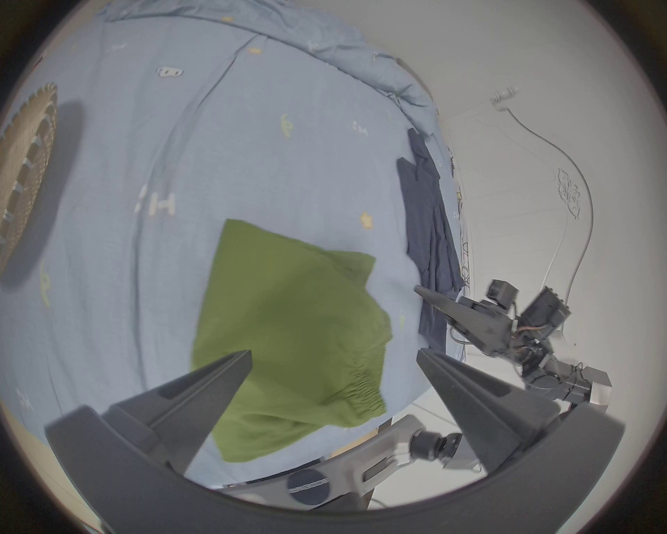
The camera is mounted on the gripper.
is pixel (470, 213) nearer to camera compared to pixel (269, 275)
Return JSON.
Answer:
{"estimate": false}
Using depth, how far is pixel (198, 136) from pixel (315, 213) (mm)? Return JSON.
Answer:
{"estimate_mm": 205}
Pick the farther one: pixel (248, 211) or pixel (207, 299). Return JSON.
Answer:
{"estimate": "pixel (248, 211)"}
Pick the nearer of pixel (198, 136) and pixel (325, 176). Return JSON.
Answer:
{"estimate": "pixel (198, 136)"}
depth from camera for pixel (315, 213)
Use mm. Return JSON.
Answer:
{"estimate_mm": 274}
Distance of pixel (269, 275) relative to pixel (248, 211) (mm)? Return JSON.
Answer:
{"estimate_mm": 90}
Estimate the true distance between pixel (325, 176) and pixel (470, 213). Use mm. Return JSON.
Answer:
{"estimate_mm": 832}
